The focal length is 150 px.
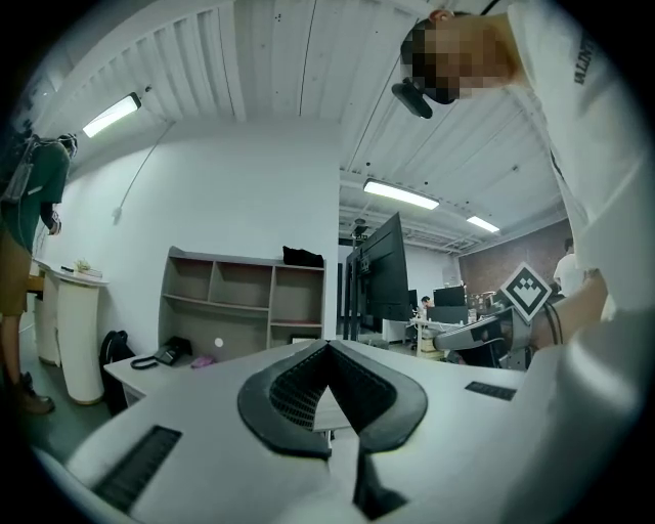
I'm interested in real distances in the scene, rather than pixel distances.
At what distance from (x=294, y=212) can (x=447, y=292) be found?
94.44 inches

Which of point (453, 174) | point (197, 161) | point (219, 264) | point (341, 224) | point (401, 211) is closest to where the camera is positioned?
point (219, 264)

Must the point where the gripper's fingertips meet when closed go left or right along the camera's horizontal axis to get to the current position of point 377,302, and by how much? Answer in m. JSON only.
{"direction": "right", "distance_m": 0.379}

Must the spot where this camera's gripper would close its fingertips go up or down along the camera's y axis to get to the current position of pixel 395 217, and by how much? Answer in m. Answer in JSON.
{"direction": "up", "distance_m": 0.352}

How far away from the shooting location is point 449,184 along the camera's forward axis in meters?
1.892

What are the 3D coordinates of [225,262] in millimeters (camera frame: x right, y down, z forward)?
(-494, 2, 685)

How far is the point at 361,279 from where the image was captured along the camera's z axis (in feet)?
4.309

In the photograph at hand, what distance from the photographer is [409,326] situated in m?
3.158

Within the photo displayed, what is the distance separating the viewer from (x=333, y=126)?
1248mm

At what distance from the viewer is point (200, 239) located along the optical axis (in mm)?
774

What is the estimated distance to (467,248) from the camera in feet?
12.121

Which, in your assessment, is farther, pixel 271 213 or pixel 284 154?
pixel 284 154

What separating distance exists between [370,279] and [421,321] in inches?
75.53

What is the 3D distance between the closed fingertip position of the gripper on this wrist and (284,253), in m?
0.729

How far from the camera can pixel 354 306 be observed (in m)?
1.239

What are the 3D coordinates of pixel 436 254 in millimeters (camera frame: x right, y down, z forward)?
(3198, -224, 3874)

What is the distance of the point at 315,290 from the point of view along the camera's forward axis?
0.852 meters

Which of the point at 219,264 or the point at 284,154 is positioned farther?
the point at 284,154

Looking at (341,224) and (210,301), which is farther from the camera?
(341,224)

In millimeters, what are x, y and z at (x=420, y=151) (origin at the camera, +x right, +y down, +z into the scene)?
(1173, -1370, 1488)

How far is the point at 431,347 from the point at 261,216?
3.094m

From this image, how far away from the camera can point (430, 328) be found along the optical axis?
87.25 inches

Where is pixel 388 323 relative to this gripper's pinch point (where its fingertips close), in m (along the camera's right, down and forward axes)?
(1.505, 1.440, 3.298)

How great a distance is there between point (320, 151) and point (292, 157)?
0.820 ft

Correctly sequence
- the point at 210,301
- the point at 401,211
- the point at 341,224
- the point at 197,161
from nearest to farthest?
the point at 210,301, the point at 197,161, the point at 401,211, the point at 341,224

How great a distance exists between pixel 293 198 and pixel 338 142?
77.6cm

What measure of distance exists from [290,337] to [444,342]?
74.6cm
